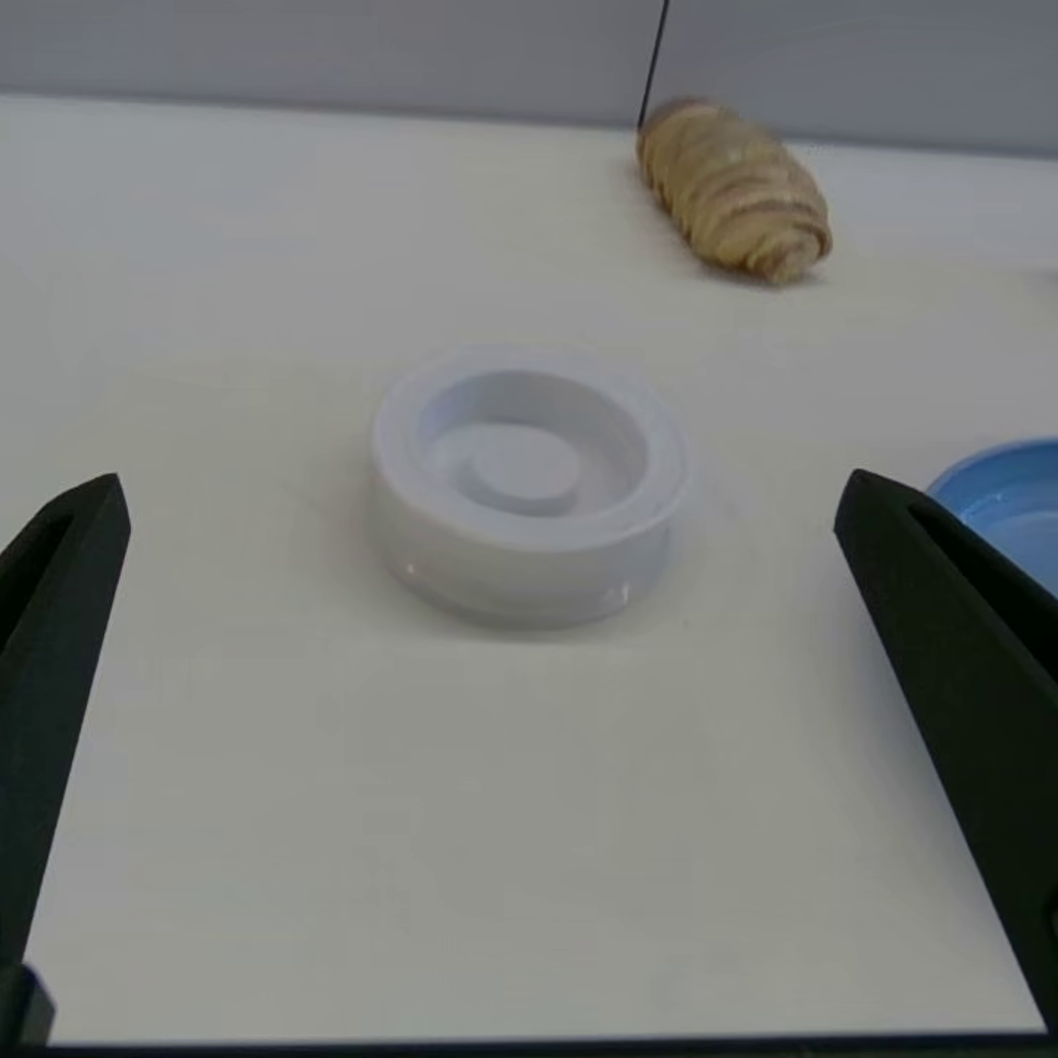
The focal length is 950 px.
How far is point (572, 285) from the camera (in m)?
0.45
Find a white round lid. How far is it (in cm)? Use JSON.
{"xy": [523, 438], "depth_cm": 33.3}
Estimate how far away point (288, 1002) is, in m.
0.21
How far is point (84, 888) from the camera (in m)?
0.23
